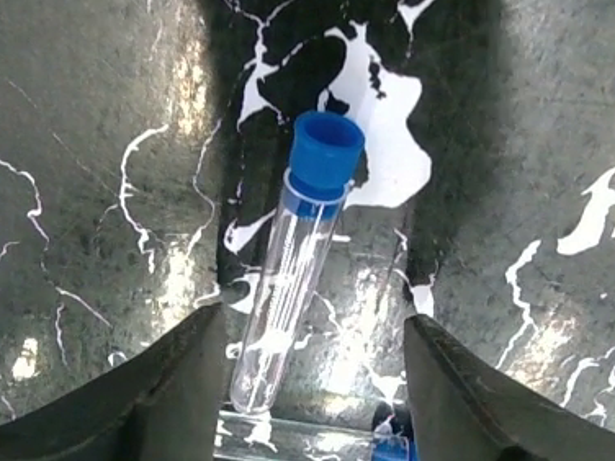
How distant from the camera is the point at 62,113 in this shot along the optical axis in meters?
0.126

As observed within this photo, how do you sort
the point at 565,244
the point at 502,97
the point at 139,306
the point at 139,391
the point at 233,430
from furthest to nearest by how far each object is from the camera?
the point at 233,430 → the point at 139,306 → the point at 565,244 → the point at 502,97 → the point at 139,391

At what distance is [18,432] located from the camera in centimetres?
7.5

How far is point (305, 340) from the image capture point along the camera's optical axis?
0.163 m

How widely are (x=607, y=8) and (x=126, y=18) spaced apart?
0.082m

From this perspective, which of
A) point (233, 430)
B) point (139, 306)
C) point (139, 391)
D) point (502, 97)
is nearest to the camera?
point (139, 391)

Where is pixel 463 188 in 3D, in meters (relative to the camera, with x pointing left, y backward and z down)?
(-0.032, -0.130, -0.009)

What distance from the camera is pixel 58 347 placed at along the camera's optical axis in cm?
17.1

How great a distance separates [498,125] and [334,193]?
3.4cm

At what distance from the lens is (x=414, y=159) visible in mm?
126

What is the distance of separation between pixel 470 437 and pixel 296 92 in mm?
68

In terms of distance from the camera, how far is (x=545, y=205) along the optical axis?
131mm

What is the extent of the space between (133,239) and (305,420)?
0.251 feet

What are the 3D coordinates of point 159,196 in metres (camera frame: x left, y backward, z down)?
(0.031, -0.137, -0.007)

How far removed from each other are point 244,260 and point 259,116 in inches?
1.48

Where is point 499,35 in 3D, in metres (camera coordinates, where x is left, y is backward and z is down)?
(-0.033, -0.110, -0.034)

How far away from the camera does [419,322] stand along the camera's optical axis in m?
0.135

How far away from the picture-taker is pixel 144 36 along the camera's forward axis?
0.115 metres

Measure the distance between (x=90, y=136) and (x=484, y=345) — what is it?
0.105 metres

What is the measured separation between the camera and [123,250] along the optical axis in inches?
5.81

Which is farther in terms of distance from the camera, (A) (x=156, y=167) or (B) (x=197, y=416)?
(A) (x=156, y=167)

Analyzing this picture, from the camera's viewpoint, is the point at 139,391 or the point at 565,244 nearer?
the point at 139,391
